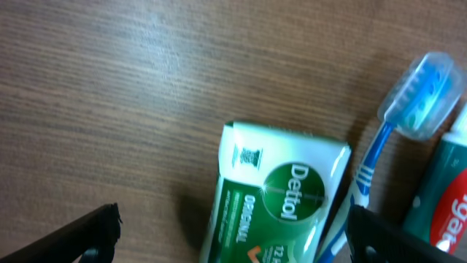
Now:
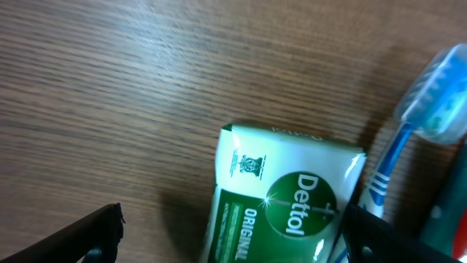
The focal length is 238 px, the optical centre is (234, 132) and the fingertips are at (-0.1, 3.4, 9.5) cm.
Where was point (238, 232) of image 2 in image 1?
[239, 216]
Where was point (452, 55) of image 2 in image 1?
[424, 62]
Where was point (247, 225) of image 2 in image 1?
[247, 210]
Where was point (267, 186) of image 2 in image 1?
[264, 175]
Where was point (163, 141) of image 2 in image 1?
[171, 138]
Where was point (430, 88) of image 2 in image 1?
[406, 91]
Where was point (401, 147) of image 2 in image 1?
[383, 143]
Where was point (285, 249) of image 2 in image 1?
[280, 232]
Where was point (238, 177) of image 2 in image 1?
[239, 167]
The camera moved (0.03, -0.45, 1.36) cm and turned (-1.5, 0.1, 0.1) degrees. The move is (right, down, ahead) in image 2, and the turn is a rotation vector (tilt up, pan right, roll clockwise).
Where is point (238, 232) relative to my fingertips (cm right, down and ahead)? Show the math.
In image 1: (239, 216)
Lens distortion: small
Without the rotation = (239, 216) rotated by (1.5, -0.1, -0.1) degrees = (239, 209)
Disparity in y = 209 - 232 = -23 px
Pixels from centre = 209 - 132 = 77 px
Depth = (focal length * move down - pixels from centre * move ahead) / disparity = (238 * (-0.45) - 77 * 1.36) / (-23) = (-107.1 - 104.72) / (-23) = -211.82 / (-23) = 9.2 cm
Right of the camera = (x - centre x) * depth / focal length = (238 - 234) * 9.2 / 238 = 0.2 cm
Down from the camera = (y - centre y) * depth / focal length = (232 - 132) * 9.2 / 238 = 3.9 cm
From the fingertips = (right, down, depth) - fingertips = (0.2, 3.9, 9.2) - (-0.1, 3.4, 9.5) = (0.3, 0.5, -0.3) cm
Would closing now pinch that exact spot? yes
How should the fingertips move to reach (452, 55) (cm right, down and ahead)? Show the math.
In image 1: (424, 62)
Lens distortion: small
Without the rotation = (424, 62) rotated by (1.5, -0.1, -0.1) degrees = (425, 55)
Disparity in x = 425 - 452 = -27 px
Pixels from centre = 425 - 234 = 191 px
Depth = (focal length * move right - pixels from centre * move ahead) / disparity = (238 * 0.03 - 191 * 1.36) / (-27) = (7.14 - 259.76) / (-27) = -252.62 / (-27) = 9.4 cm
Right of the camera = (x - centre x) * depth / focal length = (452 - 234) * 9.4 / 238 = 8.6 cm
Down from the camera = (y - centre y) * depth / focal length = (55 - 132) * 9.4 / 238 = -3.0 cm
From the fingertips = (right, down, depth) - fingertips = (8.6, -3.0, 9.4) - (-0.1, 3.4, 9.5) = (8.7, -6.4, -0.1) cm
Would closing now pinch that exact spot? no
